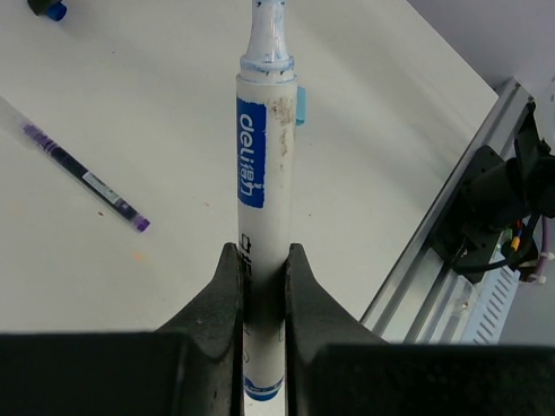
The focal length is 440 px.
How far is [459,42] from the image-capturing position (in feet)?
2.340

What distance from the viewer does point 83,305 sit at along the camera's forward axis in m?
0.288

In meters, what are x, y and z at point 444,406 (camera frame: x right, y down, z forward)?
(0.012, 0.014, 0.032)

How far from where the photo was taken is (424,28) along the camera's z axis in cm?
64.6

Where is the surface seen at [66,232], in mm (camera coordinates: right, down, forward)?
(-145, 17, 302)

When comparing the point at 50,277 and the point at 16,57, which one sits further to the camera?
the point at 16,57

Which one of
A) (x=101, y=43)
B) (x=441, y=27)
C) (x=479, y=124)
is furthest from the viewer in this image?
(x=441, y=27)

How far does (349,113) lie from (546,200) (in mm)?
210

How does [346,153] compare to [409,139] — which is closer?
[346,153]

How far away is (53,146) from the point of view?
1.046ft

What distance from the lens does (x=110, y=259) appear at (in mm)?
308

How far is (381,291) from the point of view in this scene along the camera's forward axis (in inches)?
15.99

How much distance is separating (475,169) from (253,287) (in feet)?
1.575

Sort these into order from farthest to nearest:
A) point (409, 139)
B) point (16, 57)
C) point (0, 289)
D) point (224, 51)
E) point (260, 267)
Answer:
point (409, 139), point (224, 51), point (16, 57), point (0, 289), point (260, 267)

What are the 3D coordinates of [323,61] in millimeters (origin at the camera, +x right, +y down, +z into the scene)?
(53, -168, 505)

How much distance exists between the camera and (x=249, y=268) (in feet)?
0.413

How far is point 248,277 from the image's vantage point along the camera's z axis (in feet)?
0.418

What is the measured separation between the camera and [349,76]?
1.695 feet

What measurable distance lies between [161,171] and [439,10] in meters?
0.571

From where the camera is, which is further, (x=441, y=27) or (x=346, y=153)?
(x=441, y=27)

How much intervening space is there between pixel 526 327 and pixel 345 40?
1.263ft

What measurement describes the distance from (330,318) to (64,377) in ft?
0.215

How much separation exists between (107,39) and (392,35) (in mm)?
383
